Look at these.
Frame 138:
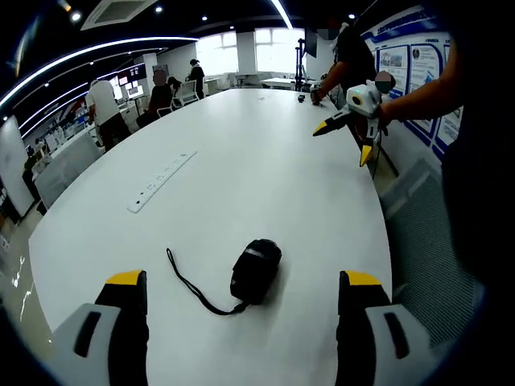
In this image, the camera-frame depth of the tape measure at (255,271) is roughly 176 mm.
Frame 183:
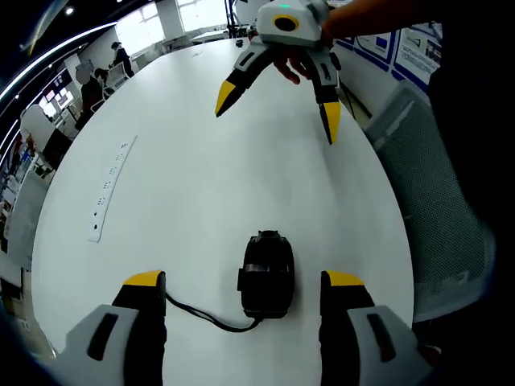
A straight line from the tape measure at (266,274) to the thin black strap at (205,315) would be 122 mm long.
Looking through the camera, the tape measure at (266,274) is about 121 mm away.
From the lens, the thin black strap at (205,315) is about 170 mm away.
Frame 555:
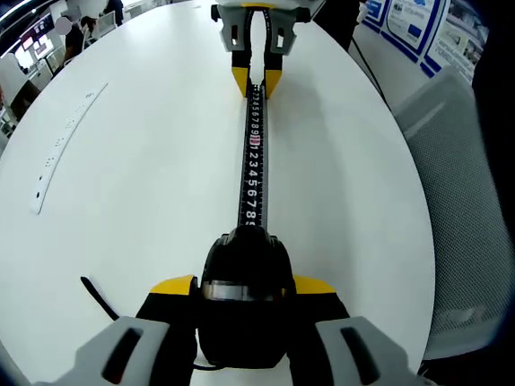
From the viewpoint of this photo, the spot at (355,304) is 139 mm away.
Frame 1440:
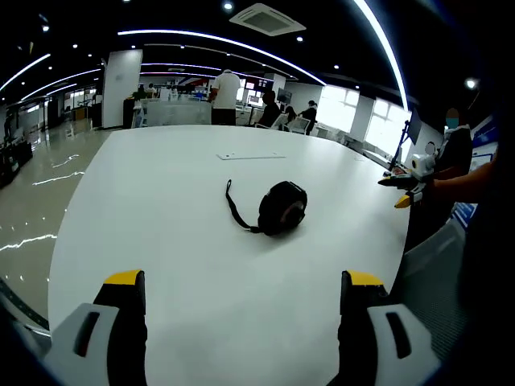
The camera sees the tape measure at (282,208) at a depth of 264 mm.
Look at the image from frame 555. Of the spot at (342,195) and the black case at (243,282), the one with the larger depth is the spot at (342,195).
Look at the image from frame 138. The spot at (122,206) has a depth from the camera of 360 mm.
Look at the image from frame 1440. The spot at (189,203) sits 319 mm from the camera.
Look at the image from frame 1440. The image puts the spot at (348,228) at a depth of 360 mm.
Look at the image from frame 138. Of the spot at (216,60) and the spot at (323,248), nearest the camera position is the spot at (323,248).
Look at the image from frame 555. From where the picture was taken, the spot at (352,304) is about 139 mm away.
